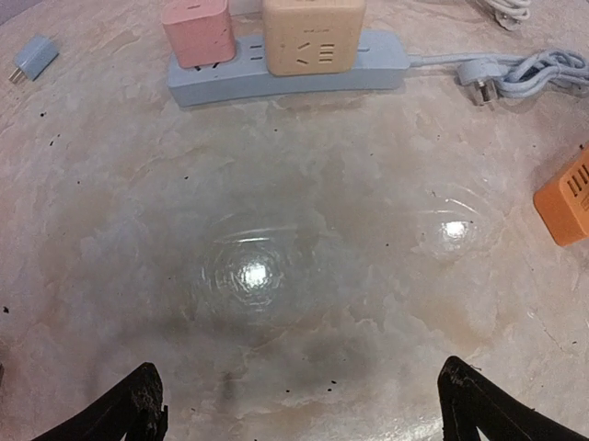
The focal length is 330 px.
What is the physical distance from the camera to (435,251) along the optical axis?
0.192m

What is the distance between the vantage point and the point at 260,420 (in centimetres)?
16.1

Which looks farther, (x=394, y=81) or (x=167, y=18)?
(x=394, y=81)

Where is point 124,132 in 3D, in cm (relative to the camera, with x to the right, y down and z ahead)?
(-12.9, -6.7, 21.7)

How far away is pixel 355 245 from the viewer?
7.59 inches

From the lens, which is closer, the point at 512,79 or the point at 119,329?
the point at 119,329

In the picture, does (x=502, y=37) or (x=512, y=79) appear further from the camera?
(x=502, y=37)

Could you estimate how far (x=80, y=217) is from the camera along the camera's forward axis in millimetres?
197

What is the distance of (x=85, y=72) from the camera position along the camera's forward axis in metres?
0.239

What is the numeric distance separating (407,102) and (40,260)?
299 mm

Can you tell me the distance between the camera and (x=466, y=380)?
7.7 centimetres

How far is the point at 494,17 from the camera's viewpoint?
0.272m

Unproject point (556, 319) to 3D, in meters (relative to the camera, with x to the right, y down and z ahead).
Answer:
(0.190, 0.072, 0.176)

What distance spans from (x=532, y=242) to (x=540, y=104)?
0.146 m

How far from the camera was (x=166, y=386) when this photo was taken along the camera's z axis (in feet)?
0.543

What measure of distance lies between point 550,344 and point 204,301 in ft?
0.788

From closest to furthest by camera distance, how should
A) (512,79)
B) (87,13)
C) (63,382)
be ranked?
(63,382), (512,79), (87,13)

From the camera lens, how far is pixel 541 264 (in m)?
0.189

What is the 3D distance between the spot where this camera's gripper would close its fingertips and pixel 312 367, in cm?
8.4

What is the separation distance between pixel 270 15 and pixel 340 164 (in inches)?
4.10

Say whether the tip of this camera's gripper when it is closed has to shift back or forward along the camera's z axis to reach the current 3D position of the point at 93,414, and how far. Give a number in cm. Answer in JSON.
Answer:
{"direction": "back", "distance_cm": 3.4}

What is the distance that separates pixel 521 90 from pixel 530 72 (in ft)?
0.189

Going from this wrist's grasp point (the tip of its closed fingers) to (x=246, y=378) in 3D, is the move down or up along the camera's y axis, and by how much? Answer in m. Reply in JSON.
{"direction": "down", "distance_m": 0.039}

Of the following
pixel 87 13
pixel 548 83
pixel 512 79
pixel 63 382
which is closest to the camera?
pixel 63 382

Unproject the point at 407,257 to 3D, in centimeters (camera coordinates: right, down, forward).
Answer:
(6.8, 2.3, 19.1)

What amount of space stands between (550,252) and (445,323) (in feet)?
0.356

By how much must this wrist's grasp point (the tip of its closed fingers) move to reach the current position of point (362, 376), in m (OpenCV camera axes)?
(0.037, 0.038, 0.075)
